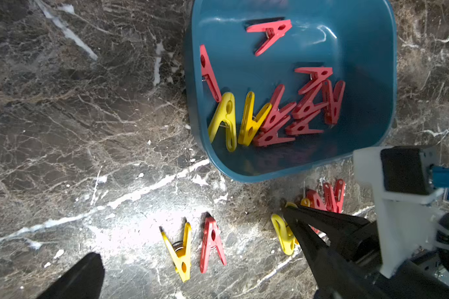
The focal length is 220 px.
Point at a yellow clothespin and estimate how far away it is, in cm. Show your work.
Pixel: (282, 234)
Endpoints: (272, 214), (293, 251)
Apparent size = sqrt((293 - 272)^2 + (251 - 214)^2) = 43 px
Physical size ≈ 5.4 cm
Depth = focal length * physical size / apparent size = 220 * 5.4 / 43 = 27.6 cm
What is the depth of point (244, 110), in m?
0.248
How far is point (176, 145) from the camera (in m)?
0.227
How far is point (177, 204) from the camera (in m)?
0.232
